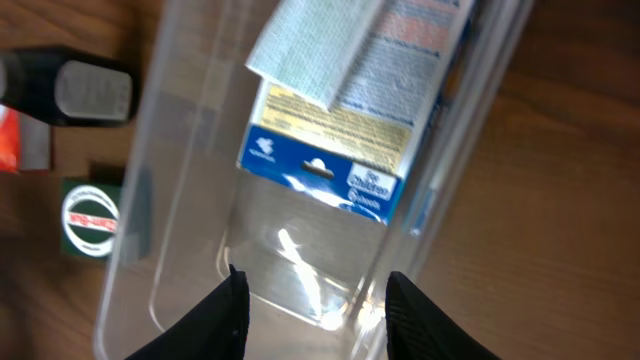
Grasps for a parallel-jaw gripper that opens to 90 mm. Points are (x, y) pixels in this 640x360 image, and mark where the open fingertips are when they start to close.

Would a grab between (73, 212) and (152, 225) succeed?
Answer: Yes

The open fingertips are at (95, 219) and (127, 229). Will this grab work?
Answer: No

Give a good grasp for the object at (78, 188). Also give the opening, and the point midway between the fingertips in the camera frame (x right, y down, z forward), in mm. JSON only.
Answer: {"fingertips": [[88, 161], [88, 262]], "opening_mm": 89, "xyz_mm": [-194, 29, 273]}

